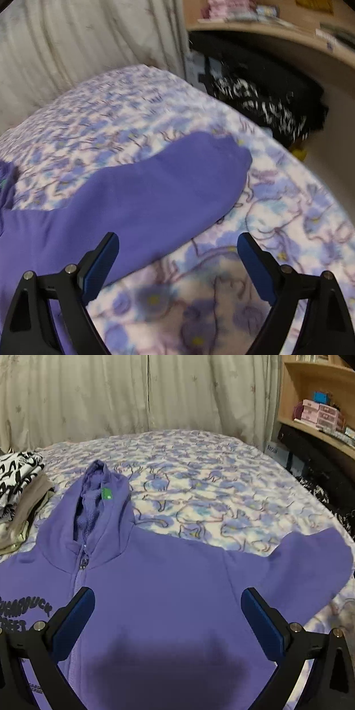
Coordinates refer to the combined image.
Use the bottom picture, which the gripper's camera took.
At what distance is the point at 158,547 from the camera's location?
28.9 centimetres

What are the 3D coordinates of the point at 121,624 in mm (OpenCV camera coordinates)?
(-69, 116, 192)

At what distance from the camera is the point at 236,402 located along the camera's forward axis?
0.855 metres

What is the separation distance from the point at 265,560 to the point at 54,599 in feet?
1.171

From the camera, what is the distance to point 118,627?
0.188 m

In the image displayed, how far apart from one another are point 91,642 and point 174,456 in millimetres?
628

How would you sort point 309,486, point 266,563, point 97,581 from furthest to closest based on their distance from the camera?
point 309,486
point 266,563
point 97,581

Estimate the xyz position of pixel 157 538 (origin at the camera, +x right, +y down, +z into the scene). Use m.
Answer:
(-0.034, 0.011, 0.302)

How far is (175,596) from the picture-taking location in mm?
228

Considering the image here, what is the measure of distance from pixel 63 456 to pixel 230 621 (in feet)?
3.050

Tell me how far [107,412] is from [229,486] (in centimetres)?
99.3

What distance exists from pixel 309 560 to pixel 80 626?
1.242 ft

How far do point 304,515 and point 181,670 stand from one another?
49.2cm

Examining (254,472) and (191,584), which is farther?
(254,472)

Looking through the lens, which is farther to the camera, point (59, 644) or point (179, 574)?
point (179, 574)

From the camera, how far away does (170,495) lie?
0.432 metres

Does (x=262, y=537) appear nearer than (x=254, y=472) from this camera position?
Yes

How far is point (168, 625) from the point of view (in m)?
0.196

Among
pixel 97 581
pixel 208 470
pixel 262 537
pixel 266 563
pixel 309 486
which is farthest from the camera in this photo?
pixel 309 486

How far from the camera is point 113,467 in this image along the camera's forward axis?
53.4 centimetres

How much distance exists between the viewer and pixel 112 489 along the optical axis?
1.309ft

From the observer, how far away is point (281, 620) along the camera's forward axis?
7.0 cm

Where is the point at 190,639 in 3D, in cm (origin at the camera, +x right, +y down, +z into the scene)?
(1.7, 12.9, 18.3)
